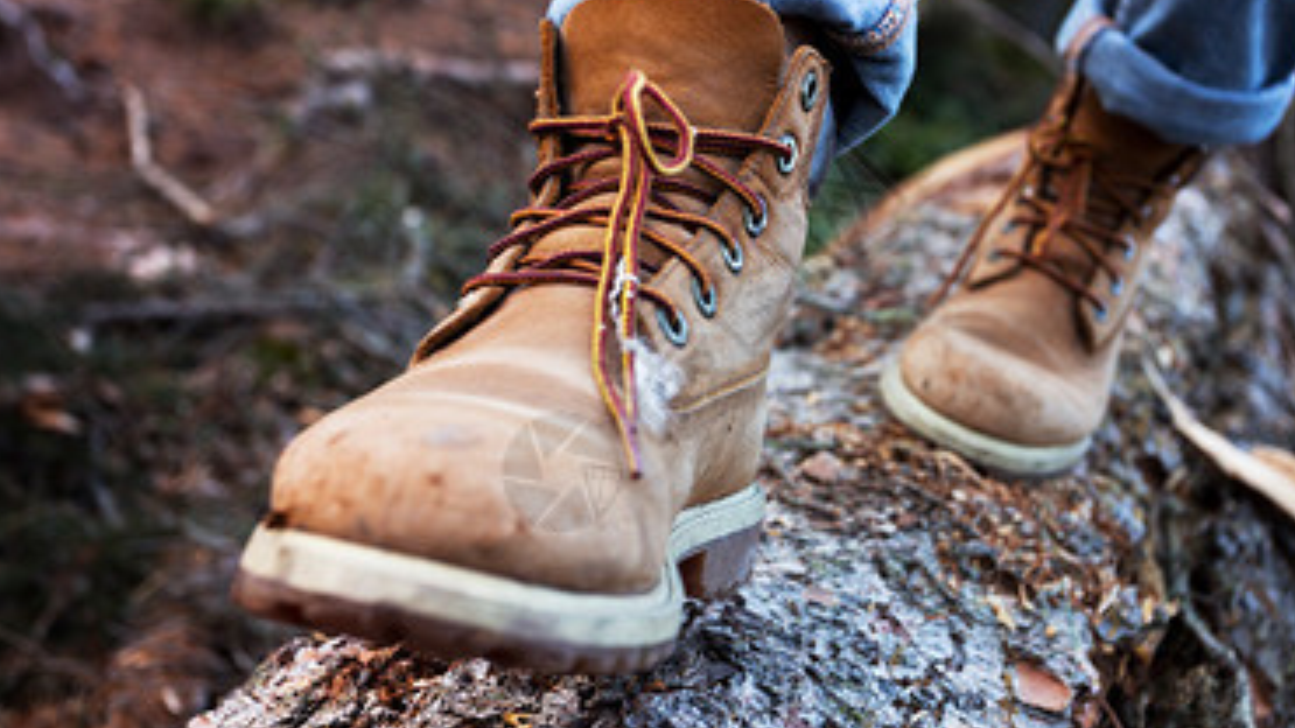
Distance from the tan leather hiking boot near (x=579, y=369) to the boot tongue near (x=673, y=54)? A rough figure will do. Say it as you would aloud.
Eleven centimetres.
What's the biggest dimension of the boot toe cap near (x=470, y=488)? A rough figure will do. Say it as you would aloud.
Ten centimetres.
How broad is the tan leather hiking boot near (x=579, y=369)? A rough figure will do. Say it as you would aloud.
Ten centimetres.
